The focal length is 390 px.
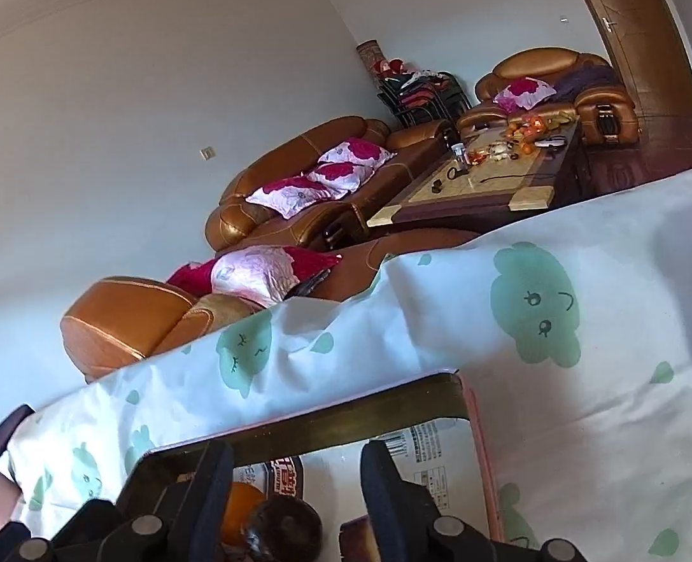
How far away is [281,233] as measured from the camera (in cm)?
210.8

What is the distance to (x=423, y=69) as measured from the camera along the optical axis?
3.87 meters

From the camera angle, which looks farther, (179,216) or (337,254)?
(179,216)

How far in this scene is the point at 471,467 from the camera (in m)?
0.16

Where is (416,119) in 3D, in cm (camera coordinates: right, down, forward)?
(76.2, -168.9, 380.1)

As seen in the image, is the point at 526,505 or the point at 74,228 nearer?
the point at 526,505

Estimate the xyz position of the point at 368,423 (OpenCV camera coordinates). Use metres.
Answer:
(0.012, 0.070, 0.185)

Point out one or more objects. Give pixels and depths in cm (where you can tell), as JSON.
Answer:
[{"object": "tray", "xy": [469, 421]}, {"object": "dark round fruit", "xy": [289, 536], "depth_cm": 14.0}]

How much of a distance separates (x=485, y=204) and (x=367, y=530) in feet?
4.36

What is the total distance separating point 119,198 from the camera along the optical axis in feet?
7.27

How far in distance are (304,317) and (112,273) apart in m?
2.39

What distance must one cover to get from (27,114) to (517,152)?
9.328 feet

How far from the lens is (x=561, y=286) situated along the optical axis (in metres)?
0.17

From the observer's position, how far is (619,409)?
0.15 m

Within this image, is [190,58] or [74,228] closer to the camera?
[74,228]

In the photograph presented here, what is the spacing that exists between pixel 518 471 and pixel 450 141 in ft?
11.43

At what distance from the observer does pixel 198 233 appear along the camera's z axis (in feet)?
8.56

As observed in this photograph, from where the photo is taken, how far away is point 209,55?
2751mm
